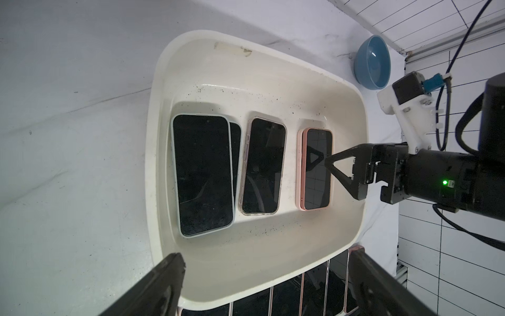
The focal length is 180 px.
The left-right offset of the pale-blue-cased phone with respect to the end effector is 2.9 inches to the left.
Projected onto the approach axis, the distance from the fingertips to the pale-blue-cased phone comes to 5.5 inches.
